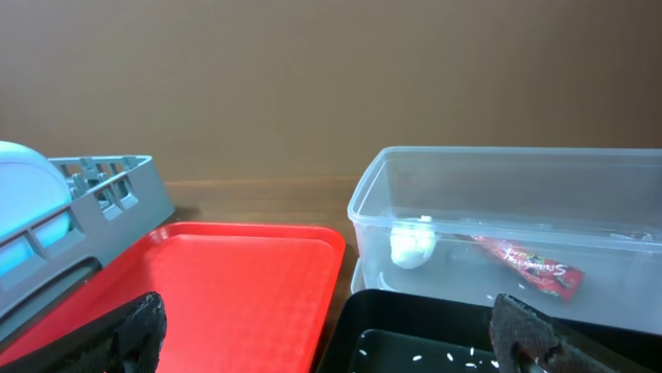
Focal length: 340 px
The range from the camera to the surface at (179, 256) is 44.9 cm.
Checking the surface at (83, 341) against the surface at (209, 146), the farther from the camera turns out to be the surface at (209, 146).
The depth of the surface at (547, 267) is 26.2 cm.
Between the surface at (445, 131) and the surface at (517, 213), the more distant from the lens is the surface at (445, 131).
In this image, the depth of the surface at (294, 251) is roughly 43.1 cm.
The real-world distance between the surface at (83, 341) and the surface at (517, 213) is approximately 45.5 cm.
From the surface at (209, 146) to the surface at (294, 251) it is 34.2 cm.
